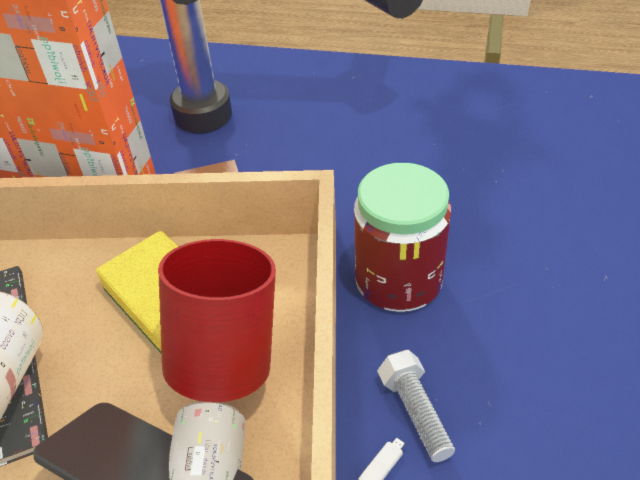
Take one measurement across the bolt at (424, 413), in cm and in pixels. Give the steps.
Physical size: about 8.9 cm
Edge pixels: (392, 355), (448, 457)
Apparent size = sqrt((448 - 392)^2 + (457 - 355)^2) = 116 px
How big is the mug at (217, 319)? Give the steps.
Physical size: about 12.2 cm
Edge pixels: (217, 239), (217, 401)
Apparent size = 401 - 239 = 162 px
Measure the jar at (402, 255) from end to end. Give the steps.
Physical size: about 13.0 cm
Edge pixels: (402, 163), (402, 310)
Apparent size = 310 - 163 = 147 px
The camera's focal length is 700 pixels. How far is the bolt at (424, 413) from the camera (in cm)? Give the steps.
Distance from the camera = focal length * physical size / apparent size = 700 * 8.9 / 116 = 53.7 cm
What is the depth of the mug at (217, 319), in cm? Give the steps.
Distance from the camera = focal length * physical size / apparent size = 700 * 12.2 / 162 = 52.7 cm
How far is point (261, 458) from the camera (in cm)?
54.0
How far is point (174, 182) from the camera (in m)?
0.657
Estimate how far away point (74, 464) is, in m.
0.489
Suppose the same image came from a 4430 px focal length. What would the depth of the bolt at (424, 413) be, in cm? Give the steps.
Distance from the camera = focal length * physical size / apparent size = 4430 * 8.9 / 116 = 339.9 cm
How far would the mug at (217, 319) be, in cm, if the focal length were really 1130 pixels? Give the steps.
Distance from the camera = focal length * physical size / apparent size = 1130 * 12.2 / 162 = 85.1 cm
